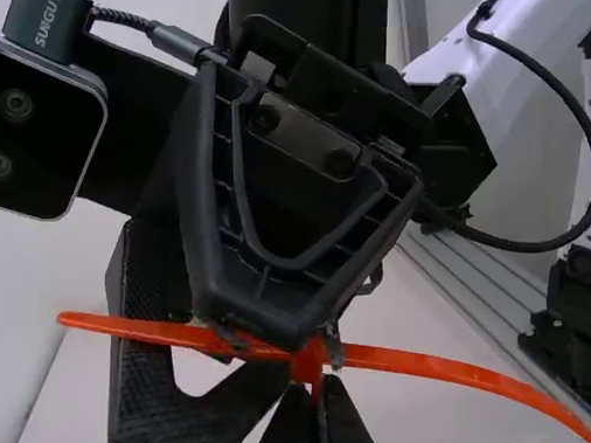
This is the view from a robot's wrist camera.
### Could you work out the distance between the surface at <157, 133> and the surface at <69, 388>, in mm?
approx. 727 mm

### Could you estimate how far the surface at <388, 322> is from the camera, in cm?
approx. 71.1 cm

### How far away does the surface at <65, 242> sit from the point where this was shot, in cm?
approx. 87.3 cm

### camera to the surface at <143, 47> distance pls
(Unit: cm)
approx. 76.8 cm

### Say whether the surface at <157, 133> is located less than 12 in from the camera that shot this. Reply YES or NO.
YES

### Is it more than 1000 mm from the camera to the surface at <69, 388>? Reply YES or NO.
NO

